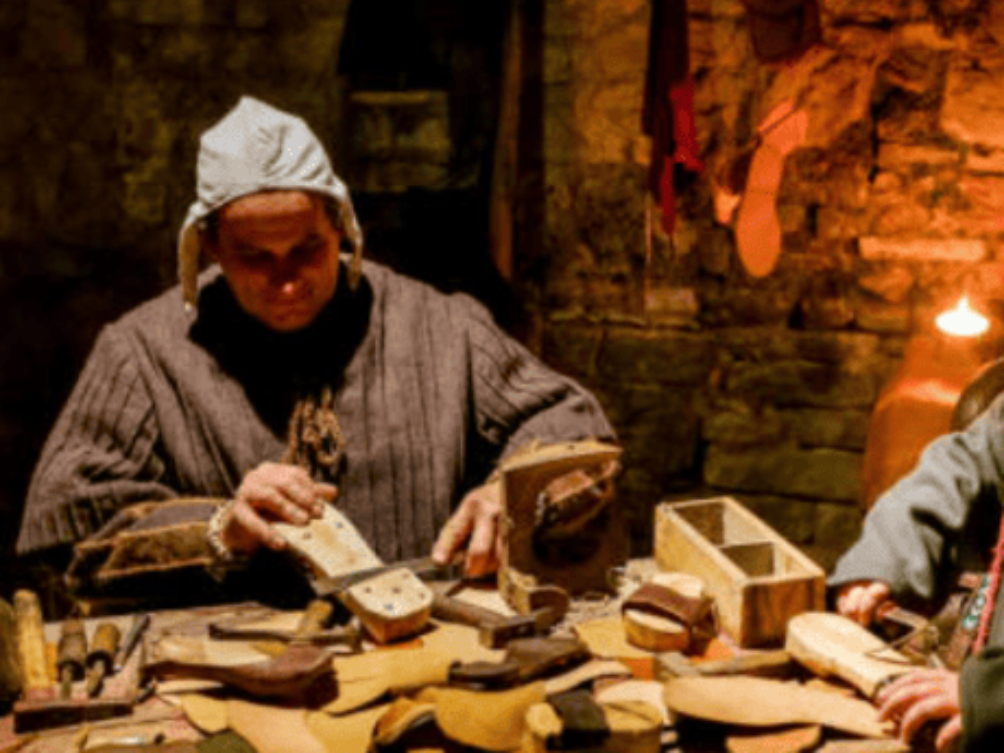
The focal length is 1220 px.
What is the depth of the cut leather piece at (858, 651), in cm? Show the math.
Edges: (788, 622), (895, 679)
Real span parallel to the image plane ≈ 21.8 cm
Apparent span = √((895 − 788)² + (679 − 622)²) = 121 px
Depth = focal length × real span ÷ apparent span = 1220 × 21.8 ÷ 121 = 219.8 cm
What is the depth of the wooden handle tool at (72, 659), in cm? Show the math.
Edges: (73, 619), (70, 697)
Real span parallel to the image plane ≈ 13.9 cm
Apparent span = √((73 − 70)² + (697 − 619)²) = 78 px
Depth = focal length × real span ÷ apparent span = 1220 × 13.9 ÷ 78 = 217.4 cm
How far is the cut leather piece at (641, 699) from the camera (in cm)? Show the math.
Edges: (596, 690), (673, 720)
Real span parallel to the image plane ≈ 14.5 cm
Apparent span = √((673 − 596)² + (720 − 690)²) = 83 px
Depth = focal length × real span ÷ apparent span = 1220 × 14.5 ÷ 83 = 213.1 cm
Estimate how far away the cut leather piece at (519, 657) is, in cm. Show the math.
Edges: (450, 683), (582, 642)
Real span parallel to the image plane ≈ 24.6 cm
Apparent span = √((582 − 450)² + (683 − 642)²) = 138 px
Depth = focal length × real span ÷ apparent span = 1220 × 24.6 ÷ 138 = 217.5 cm
